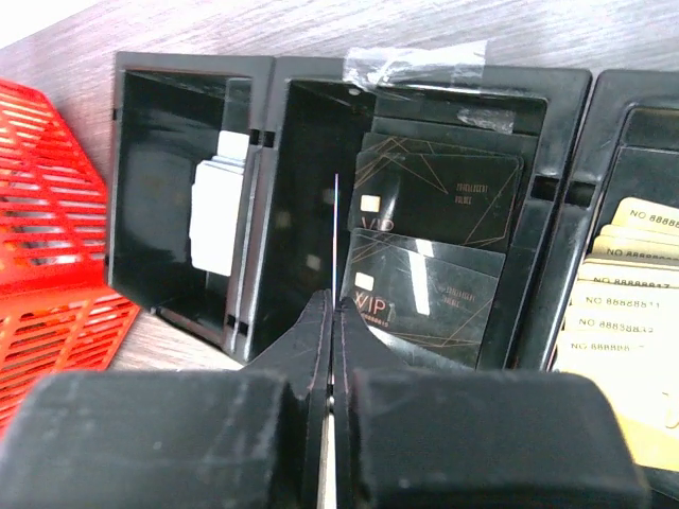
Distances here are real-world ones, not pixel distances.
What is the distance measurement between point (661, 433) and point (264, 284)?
17.1cm

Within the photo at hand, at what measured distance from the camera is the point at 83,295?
27.9 centimetres

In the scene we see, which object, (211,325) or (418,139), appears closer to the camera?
(418,139)

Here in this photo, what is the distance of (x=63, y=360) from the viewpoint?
32.4 centimetres

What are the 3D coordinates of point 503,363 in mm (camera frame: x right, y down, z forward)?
(52, 35, 134)

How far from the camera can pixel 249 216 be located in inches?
7.33

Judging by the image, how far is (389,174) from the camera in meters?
0.22

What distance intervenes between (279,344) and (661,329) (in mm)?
150

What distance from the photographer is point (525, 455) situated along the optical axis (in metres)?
0.03

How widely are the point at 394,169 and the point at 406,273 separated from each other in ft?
0.18

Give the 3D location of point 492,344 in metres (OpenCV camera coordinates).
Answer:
(0.050, 0.030, 0.136)

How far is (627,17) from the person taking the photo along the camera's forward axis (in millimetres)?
172

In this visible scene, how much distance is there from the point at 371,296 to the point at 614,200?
0.12 metres

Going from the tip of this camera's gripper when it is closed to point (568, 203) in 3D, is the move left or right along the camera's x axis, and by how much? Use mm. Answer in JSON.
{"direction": "right", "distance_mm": 70}

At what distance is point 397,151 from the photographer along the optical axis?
21.6 cm

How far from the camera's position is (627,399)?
0.16 m

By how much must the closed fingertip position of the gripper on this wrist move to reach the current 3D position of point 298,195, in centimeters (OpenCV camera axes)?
(-1.7, -4.5, 4.4)

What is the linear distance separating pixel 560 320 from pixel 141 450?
125mm

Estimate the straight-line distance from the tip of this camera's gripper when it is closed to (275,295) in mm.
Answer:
57

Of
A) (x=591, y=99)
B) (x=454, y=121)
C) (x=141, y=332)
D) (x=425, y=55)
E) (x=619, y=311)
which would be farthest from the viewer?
(x=141, y=332)

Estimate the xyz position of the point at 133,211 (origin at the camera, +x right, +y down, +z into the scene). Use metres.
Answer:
(-0.129, -0.026, 0.256)

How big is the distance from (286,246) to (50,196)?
21.9 centimetres

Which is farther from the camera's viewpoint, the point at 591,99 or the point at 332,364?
the point at 591,99

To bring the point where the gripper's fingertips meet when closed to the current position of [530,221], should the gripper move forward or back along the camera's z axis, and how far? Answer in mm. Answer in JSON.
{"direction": "back", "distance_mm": 23}

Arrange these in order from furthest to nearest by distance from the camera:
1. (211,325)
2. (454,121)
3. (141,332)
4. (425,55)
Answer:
(141,332)
(211,325)
(454,121)
(425,55)

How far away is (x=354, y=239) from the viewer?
0.23 m

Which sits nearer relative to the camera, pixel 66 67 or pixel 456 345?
pixel 456 345
